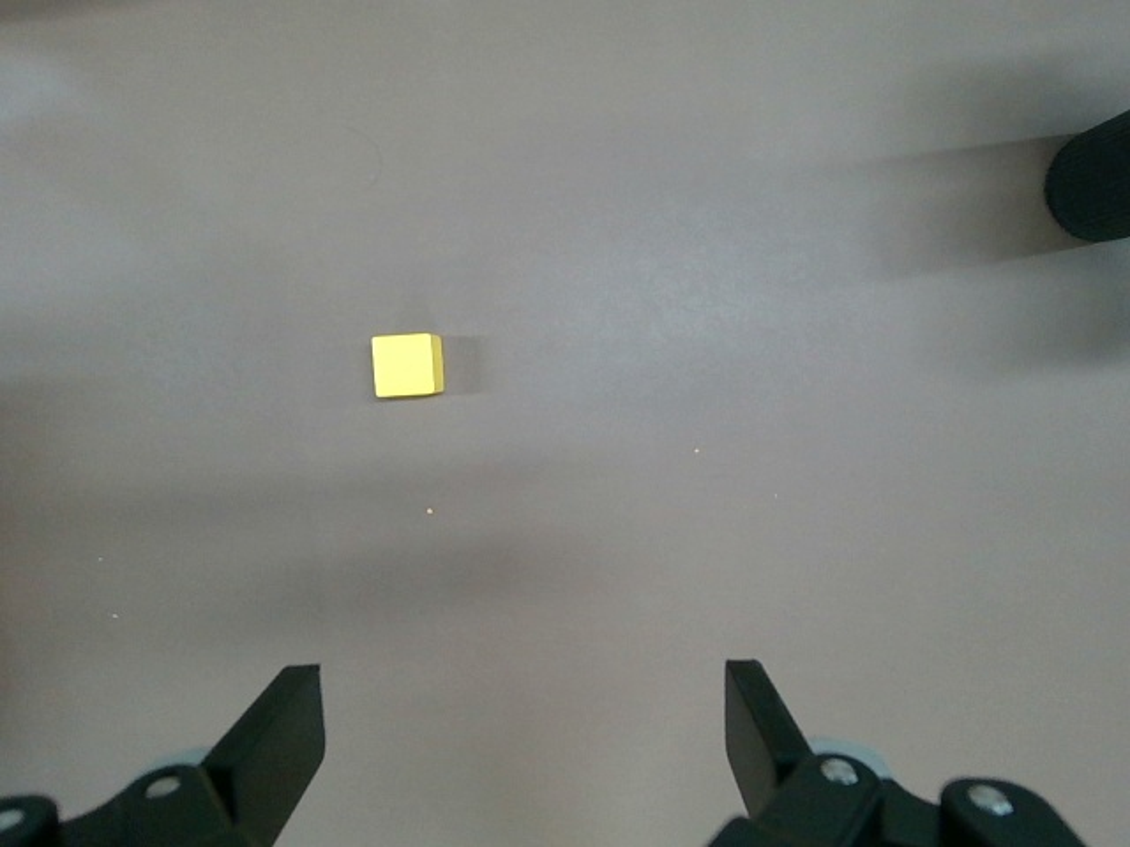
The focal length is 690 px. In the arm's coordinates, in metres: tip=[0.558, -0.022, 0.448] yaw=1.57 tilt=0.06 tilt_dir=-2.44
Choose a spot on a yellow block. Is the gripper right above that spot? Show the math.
Yellow block: pixel (408, 366)
Going straight down, the gripper lands at: (574, 459)
Offset right in the image ≈ -0.132 m
Offset up in the image ≈ 0.084 m
Image right, in the arm's axes = (cos(yaw), sin(yaw)) = (cos(1.57), sin(1.57)) = (0.001, 1.000)
Image up, in the arm's axes = (-sin(yaw), cos(yaw)) = (-1.000, 0.001)
Move = offset right * image right + offset up * image up = -0.132 * (0.001, 1.000) + 0.084 * (-1.000, 0.001) = (-0.084, -0.132) m
New position = tip + move = (0.558, -0.022) + (-0.084, -0.132) = (0.474, -0.154) m
Length of the move = sqrt((-0.084)^2 + (-0.132)^2) = 0.156 m
Lined up (within 0.02 m)? 0.156 >= 0.02, so no
